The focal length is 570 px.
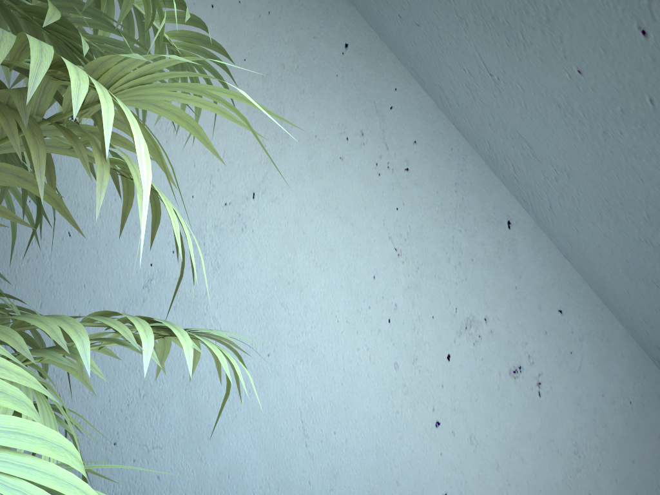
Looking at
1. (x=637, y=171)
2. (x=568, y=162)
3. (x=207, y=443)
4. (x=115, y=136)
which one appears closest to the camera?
(x=115, y=136)

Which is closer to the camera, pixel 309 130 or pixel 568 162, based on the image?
pixel 568 162

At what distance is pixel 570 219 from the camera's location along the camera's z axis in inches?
51.1

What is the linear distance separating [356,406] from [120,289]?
2.12 feet

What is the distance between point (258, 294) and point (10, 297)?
0.82 m

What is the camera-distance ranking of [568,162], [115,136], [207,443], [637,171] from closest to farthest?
[115,136], [637,171], [568,162], [207,443]

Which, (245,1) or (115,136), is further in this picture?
(245,1)

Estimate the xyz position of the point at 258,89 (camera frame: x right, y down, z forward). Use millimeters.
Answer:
(-181, -400, 1452)

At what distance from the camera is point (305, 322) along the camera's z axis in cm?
142

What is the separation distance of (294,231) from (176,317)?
0.36 meters

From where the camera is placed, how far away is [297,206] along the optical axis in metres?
1.44

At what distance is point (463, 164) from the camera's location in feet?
4.81

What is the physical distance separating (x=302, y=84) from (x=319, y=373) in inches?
28.8

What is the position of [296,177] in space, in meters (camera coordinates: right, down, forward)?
(-0.08, -0.18, 1.44)

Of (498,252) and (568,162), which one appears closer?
(568,162)

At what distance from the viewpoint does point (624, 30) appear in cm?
78

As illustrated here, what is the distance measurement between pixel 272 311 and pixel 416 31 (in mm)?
740

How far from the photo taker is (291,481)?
4.57 ft

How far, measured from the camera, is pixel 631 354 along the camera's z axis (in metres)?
1.46

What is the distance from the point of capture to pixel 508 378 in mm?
1435

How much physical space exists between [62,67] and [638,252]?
113 centimetres

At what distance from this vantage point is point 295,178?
144cm

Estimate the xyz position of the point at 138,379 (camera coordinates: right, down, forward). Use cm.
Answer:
(-47, 32, 139)
